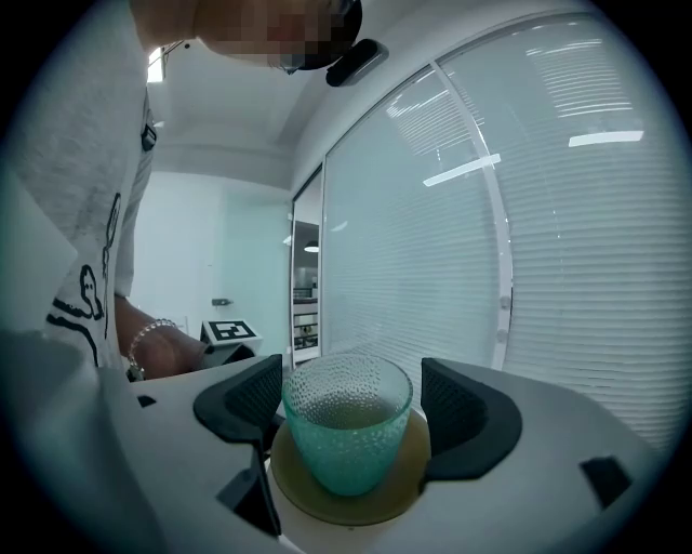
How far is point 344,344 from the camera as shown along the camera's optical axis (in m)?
0.97

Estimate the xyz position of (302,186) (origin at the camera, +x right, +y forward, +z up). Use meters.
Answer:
(-0.499, 1.667, 1.007)

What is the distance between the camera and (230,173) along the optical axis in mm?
1515

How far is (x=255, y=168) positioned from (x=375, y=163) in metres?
1.76

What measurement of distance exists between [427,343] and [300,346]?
7.315 ft

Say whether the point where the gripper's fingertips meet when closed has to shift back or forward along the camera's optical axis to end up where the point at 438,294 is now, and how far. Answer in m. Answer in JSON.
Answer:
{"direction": "forward", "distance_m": 0.431}

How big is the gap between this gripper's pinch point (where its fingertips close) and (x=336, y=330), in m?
0.98

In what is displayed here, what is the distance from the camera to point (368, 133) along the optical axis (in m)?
0.82

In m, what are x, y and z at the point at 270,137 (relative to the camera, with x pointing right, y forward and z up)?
(-1.080, 1.791, 1.974)

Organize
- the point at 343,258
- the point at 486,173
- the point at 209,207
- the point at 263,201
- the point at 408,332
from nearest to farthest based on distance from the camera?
the point at 486,173 → the point at 408,332 → the point at 343,258 → the point at 209,207 → the point at 263,201

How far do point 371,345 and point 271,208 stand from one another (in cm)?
187.2

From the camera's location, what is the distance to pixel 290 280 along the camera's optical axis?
1.90m

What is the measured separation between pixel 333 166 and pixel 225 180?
1379mm

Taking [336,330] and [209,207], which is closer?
[336,330]

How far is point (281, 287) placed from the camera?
6.019 feet

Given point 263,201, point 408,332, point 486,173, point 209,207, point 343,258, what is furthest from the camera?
point 263,201

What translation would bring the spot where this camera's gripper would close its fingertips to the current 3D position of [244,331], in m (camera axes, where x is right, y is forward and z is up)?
(-0.126, 0.082, -0.020)

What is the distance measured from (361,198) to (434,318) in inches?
28.39

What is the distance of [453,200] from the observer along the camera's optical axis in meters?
0.49

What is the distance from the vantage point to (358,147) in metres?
0.90

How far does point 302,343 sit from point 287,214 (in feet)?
6.28

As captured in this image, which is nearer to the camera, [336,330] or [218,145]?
[336,330]

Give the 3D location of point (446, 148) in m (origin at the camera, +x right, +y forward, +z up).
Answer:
(0.386, 0.481, 0.496)

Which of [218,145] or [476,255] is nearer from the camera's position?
[476,255]

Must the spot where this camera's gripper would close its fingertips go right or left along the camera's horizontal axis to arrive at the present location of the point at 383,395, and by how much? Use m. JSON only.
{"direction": "right", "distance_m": 0.030}

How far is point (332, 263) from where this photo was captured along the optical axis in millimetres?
1093

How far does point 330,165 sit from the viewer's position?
1.18 m
